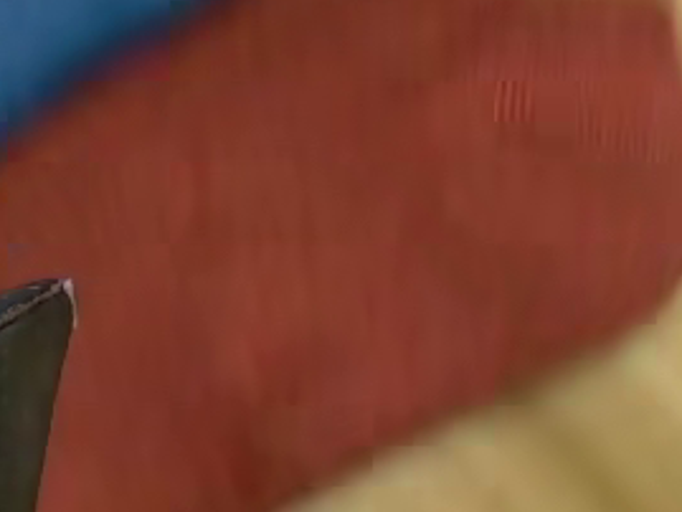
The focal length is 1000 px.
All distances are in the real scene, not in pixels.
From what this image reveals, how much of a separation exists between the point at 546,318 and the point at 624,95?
0.044 metres

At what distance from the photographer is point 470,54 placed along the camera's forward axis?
0.188 meters

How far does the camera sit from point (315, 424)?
178 mm

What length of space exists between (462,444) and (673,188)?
0.196 ft

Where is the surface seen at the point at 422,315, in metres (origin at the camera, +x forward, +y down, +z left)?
(0.179, 0.011, -0.015)

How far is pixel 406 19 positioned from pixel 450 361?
0.066m

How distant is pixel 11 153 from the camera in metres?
0.182

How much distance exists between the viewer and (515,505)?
18.0 centimetres

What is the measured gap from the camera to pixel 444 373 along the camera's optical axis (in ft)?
0.583

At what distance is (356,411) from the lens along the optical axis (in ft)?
0.584

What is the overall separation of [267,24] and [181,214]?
0.040 m

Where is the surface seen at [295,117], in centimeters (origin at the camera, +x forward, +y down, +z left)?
(18.7, -2.6, 0.8)

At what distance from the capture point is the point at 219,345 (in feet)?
0.589

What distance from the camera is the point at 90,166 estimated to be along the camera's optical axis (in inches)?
7.16

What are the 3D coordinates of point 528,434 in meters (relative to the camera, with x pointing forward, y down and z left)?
(0.182, 0.032, -0.034)

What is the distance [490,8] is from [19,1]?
9.1 cm

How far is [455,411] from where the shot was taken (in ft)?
0.589

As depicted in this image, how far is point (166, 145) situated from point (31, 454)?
3.93 inches
